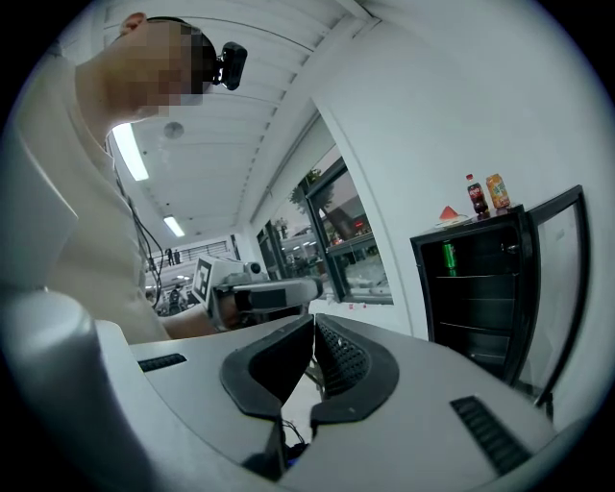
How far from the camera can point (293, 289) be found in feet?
0.458

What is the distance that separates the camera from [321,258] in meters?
1.943

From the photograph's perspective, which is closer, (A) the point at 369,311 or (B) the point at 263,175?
(A) the point at 369,311

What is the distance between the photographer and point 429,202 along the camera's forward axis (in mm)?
659

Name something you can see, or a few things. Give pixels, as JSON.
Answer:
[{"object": "green can", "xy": [449, 258]}]

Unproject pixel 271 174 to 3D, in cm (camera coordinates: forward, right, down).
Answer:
(219.3, -68.9, -117.4)

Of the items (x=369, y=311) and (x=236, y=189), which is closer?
(x=369, y=311)

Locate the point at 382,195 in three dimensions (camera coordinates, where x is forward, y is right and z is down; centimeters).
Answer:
(86.1, 45.1, -32.6)

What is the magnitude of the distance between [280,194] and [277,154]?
65.6cm

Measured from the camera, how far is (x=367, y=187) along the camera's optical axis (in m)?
0.917

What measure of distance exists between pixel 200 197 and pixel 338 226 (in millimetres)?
2779

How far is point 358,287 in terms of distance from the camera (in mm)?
1646

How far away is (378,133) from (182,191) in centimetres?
305.0

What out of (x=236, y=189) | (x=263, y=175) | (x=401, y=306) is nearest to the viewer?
(x=401, y=306)

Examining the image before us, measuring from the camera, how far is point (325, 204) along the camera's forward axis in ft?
5.529

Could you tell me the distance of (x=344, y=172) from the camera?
4.523ft

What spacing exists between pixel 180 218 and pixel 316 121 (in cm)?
345.9

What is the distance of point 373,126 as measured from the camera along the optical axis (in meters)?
0.767
